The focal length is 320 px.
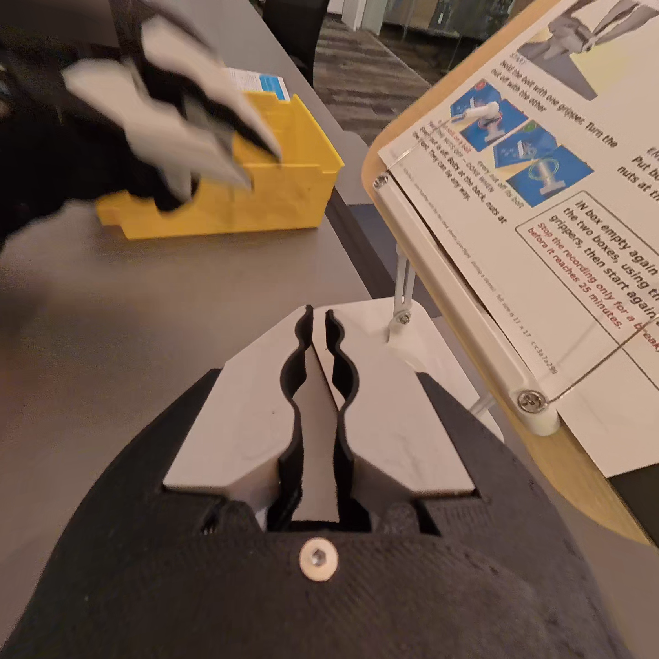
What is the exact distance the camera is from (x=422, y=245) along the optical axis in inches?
8.46

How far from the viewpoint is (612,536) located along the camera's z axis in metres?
0.309

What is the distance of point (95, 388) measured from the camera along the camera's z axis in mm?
282

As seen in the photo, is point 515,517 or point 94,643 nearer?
point 94,643

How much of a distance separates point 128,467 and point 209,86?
7.83 inches

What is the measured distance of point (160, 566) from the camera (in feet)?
0.151

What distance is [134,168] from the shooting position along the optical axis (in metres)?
0.178

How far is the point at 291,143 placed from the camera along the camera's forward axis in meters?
0.551

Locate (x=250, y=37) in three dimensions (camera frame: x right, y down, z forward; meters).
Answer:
(-0.256, -0.923, 1.035)

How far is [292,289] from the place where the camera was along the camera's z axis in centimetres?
41.1

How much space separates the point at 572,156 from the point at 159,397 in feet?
1.196

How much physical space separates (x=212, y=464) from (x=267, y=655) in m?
0.035

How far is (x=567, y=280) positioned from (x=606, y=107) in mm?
115

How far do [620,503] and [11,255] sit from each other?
1.823ft

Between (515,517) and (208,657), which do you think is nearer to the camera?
(208,657)

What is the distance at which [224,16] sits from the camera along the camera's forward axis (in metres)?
1.105

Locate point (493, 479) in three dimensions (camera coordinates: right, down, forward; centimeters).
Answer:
(3.4, 3.2, 6.6)

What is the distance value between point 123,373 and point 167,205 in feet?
0.565

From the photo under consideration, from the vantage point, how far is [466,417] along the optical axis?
81 millimetres

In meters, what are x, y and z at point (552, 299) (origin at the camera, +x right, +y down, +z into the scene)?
(0.123, -0.016, 0.182)
